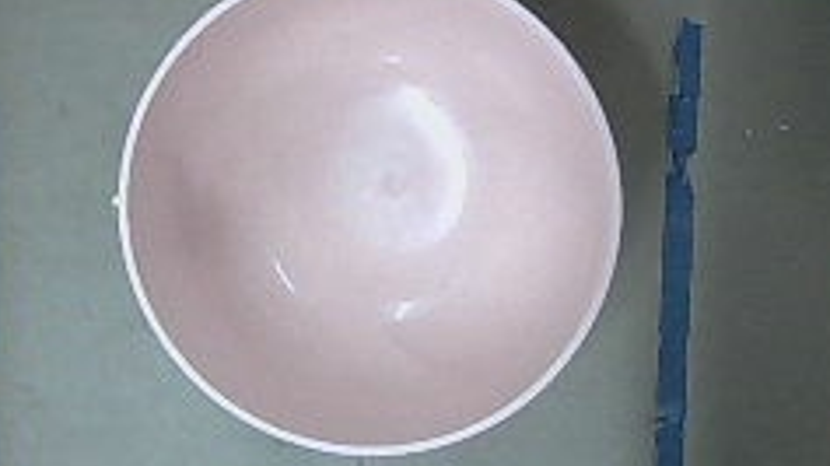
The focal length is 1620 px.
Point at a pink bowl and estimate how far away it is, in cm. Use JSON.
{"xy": [369, 187], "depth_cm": 53.8}
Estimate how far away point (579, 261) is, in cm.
49.2
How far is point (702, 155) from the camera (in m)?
0.543
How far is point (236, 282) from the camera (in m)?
0.527
